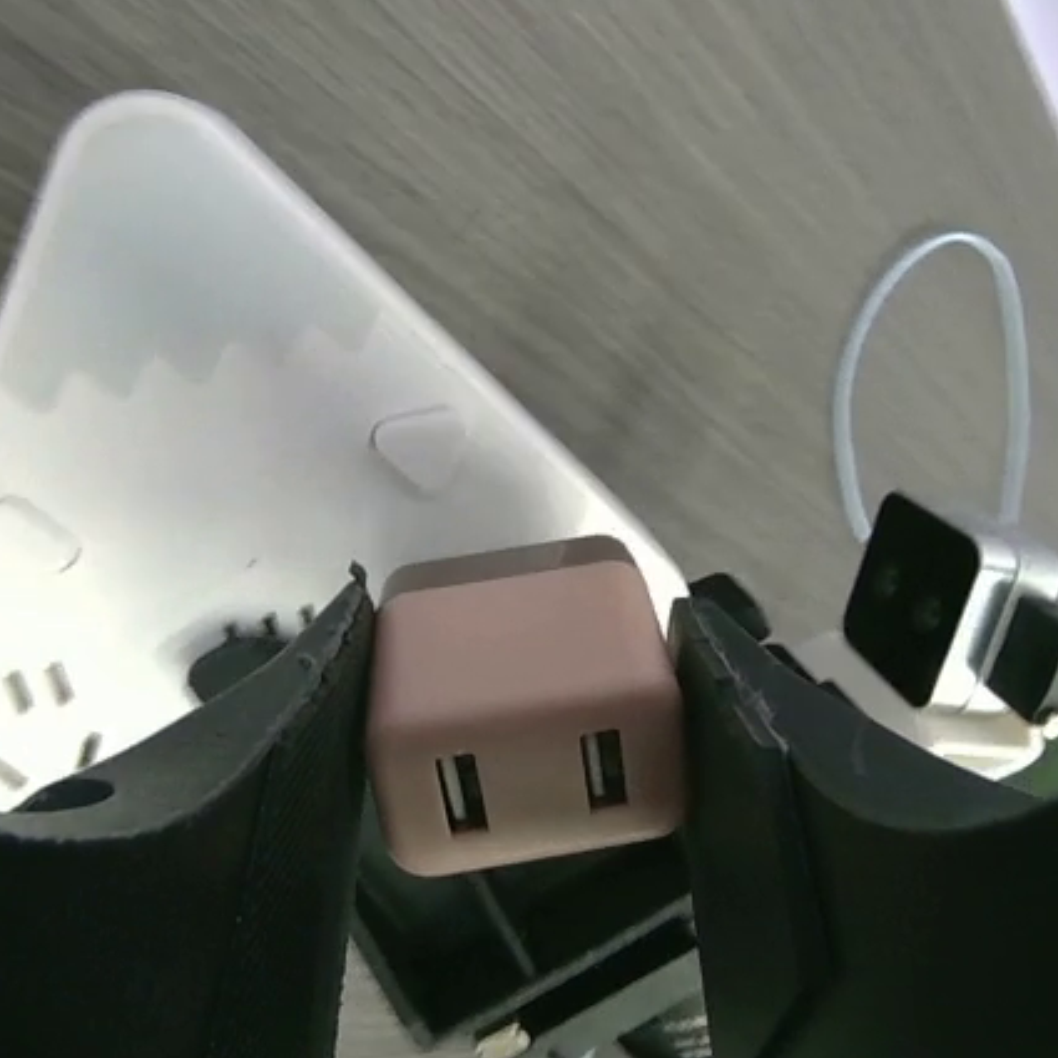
Prompt: Report the depth value at the plug located at [524, 710].
1: 0.171 m
2: 0.250 m
3: 0.080 m
4: 0.117 m
Response: 4: 0.117 m

Prompt: width of the plug located at [524, 710]?
1: 0.023 m
2: 0.037 m
Response: 2: 0.037 m

